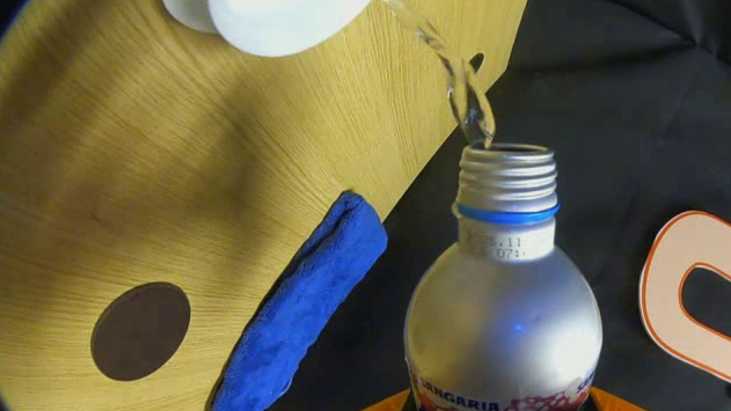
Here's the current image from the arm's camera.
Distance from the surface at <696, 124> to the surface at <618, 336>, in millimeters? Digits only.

372

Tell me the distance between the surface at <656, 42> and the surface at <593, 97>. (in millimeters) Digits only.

157

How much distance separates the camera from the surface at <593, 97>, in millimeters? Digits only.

452

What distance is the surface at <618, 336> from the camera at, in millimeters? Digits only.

319

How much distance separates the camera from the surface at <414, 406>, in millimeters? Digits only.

118

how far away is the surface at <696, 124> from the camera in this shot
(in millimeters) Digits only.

364

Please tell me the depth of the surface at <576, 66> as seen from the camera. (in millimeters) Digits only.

466

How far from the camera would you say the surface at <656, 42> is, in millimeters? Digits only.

386

